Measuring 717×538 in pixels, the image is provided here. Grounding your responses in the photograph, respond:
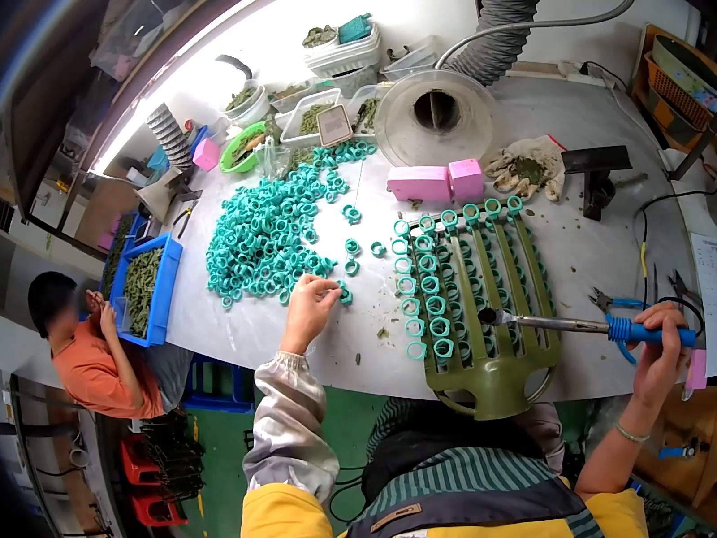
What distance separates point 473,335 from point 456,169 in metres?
0.275

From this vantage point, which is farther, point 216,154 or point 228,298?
point 216,154

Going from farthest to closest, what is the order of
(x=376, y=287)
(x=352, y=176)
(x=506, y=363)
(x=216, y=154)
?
(x=216, y=154) > (x=352, y=176) > (x=376, y=287) > (x=506, y=363)

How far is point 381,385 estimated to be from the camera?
1.358ft

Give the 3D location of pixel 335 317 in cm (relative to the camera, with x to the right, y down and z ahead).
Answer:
(-4.3, 8.8, 50.4)

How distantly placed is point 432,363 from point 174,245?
0.865 m

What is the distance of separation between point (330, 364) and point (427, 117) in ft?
1.799

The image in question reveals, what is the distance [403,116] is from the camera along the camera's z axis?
1.565ft

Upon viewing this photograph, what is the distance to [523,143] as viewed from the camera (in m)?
0.457

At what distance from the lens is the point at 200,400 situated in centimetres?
111.8

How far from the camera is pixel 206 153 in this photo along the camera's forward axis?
2.870 feet

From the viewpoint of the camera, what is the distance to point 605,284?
1.057 ft

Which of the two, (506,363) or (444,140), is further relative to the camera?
(444,140)

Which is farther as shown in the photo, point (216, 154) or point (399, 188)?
point (216, 154)

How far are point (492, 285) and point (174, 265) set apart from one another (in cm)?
90.5

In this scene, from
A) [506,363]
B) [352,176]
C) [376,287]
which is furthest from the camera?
[352,176]

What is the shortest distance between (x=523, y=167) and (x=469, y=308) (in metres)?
0.315

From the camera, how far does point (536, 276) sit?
35.0cm

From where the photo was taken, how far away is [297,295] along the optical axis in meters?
0.437

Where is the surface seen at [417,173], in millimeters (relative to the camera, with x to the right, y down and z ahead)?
(103, -170, 463)

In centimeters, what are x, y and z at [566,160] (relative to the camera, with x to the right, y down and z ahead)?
(37.1, -20.5, 36.9)

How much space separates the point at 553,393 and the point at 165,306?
1009 mm

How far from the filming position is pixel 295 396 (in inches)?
14.58
